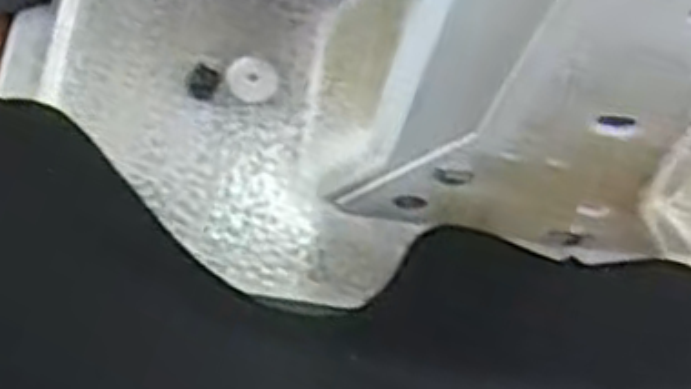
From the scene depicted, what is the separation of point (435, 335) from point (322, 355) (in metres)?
0.023

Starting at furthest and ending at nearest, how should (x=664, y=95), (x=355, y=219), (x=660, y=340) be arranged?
1. (x=355, y=219)
2. (x=660, y=340)
3. (x=664, y=95)

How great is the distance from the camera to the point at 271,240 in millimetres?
261

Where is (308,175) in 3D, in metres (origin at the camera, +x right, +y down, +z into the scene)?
(-0.008, -0.004, 0.268)

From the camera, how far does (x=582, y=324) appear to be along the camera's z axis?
0.793 feet

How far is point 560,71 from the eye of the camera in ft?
0.699

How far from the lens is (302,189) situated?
26.6 cm

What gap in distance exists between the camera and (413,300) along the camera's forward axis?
0.238 m

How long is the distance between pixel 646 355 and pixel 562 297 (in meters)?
0.019

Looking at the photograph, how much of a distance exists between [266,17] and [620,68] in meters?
0.102

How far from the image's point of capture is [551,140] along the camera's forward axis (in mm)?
232

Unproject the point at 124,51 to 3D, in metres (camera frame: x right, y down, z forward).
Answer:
(-0.050, -0.032, 0.278)

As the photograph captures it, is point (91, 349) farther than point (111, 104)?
No

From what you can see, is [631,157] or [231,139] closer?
[631,157]

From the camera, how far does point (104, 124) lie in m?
0.267

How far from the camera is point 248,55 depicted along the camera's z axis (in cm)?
28.0

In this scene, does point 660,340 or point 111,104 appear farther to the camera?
point 111,104

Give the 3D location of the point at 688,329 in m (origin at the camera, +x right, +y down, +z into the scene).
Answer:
(0.065, 0.026, 0.243)

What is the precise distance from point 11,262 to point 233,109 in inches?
2.81

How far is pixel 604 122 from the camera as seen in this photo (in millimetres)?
225

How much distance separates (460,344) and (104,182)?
2.91 inches

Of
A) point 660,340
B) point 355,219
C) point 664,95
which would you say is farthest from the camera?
point 355,219
